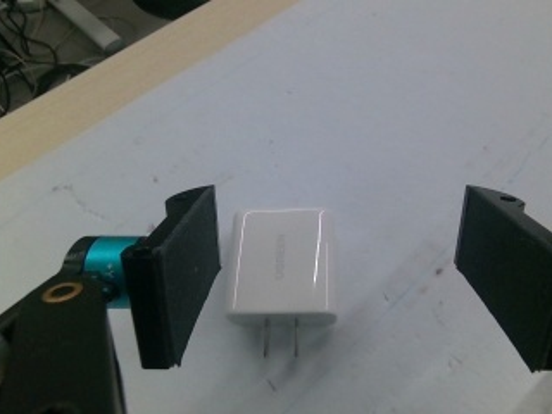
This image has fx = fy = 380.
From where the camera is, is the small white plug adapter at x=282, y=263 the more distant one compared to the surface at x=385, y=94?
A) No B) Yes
A

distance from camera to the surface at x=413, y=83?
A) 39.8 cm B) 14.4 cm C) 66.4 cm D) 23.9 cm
D

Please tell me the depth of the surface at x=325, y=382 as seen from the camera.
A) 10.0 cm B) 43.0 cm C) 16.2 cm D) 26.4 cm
C

